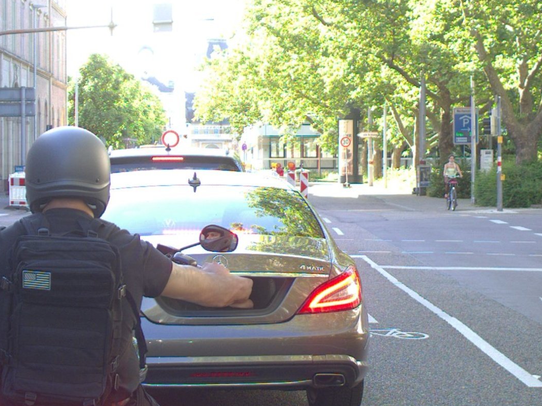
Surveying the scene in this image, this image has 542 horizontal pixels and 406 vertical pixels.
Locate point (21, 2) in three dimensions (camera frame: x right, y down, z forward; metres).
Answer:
(-10.38, -8.30, 72.75)

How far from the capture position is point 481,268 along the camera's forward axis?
2502 centimetres

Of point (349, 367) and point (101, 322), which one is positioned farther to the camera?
point (349, 367)

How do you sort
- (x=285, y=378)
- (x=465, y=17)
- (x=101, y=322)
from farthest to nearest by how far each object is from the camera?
(x=465, y=17)
(x=285, y=378)
(x=101, y=322)

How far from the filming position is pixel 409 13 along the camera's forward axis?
69.7 m

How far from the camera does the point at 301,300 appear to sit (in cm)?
922

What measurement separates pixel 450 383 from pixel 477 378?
0.31 meters

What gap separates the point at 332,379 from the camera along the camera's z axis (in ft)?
30.1

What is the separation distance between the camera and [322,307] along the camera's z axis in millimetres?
8915

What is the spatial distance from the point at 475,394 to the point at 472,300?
7841 millimetres

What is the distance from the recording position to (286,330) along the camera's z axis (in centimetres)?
925

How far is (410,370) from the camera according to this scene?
1271 centimetres

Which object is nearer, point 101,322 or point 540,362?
point 101,322

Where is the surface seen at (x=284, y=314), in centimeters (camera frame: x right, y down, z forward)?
(7, 58, 925)

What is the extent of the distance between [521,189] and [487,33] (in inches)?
197

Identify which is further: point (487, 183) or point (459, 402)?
point (487, 183)

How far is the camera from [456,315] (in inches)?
676

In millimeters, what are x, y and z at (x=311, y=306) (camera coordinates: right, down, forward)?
(214, 542, 9238)

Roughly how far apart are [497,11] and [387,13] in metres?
12.6

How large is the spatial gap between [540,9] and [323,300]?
43.7m

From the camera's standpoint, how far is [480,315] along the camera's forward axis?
675 inches

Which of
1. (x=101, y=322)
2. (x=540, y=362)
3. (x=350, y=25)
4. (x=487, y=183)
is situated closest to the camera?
(x=101, y=322)

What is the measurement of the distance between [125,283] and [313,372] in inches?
170
